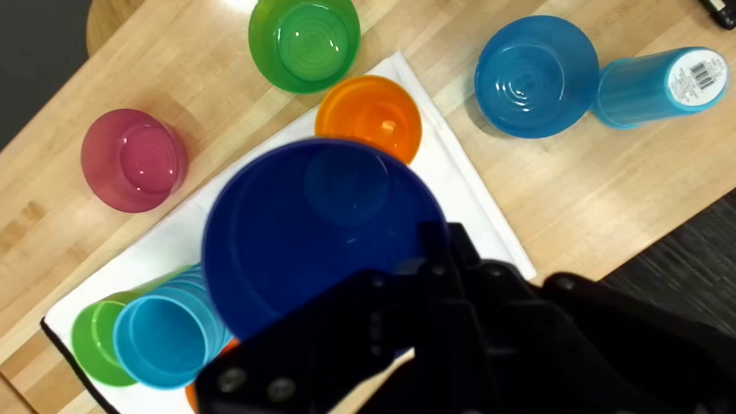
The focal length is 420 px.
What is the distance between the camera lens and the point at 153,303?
0.343 metres

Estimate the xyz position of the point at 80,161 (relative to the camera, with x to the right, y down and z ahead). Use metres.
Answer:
(-0.371, -0.058, 0.542)

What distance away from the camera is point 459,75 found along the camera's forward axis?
0.477 meters

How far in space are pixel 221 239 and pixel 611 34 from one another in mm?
467

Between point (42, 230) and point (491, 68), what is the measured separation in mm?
607

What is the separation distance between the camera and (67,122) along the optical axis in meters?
0.537

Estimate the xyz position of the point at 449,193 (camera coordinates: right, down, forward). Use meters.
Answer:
(0.095, -0.016, 0.495)

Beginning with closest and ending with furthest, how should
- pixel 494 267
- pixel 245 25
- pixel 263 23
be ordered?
pixel 494 267
pixel 263 23
pixel 245 25

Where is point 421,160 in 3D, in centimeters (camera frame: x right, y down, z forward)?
(6.1, -5.5, 49.1)

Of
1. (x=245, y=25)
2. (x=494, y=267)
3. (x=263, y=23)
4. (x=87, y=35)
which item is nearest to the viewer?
(x=494, y=267)

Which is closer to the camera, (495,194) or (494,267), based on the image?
(494,267)

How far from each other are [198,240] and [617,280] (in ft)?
4.769

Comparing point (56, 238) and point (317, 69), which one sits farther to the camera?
point (56, 238)

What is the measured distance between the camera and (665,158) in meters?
0.463

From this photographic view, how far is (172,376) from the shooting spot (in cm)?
33.6

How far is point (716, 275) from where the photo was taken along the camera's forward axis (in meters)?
1.446

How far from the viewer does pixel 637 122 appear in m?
0.418

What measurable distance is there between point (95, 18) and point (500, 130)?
0.842 metres

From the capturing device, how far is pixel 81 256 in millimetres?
560

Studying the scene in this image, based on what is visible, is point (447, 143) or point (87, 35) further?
point (87, 35)

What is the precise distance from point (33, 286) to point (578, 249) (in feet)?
2.318

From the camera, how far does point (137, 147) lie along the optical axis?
0.528m

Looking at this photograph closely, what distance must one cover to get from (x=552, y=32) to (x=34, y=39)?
1776mm
